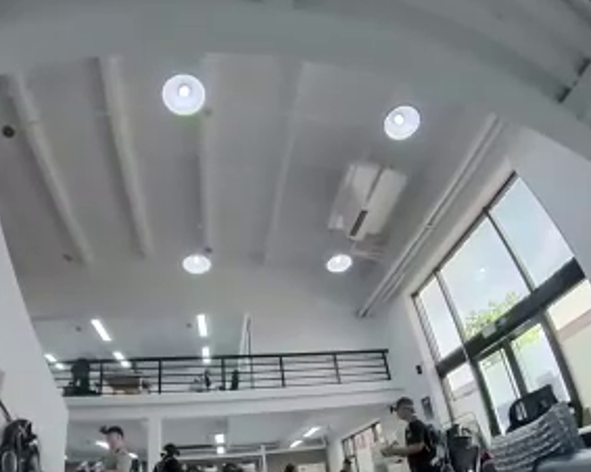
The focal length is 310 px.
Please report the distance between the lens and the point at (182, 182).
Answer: 552.6 cm
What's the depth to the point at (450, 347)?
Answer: 530.6 cm
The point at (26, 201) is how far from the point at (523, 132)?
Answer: 775.8 cm
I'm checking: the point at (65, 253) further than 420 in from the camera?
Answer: no
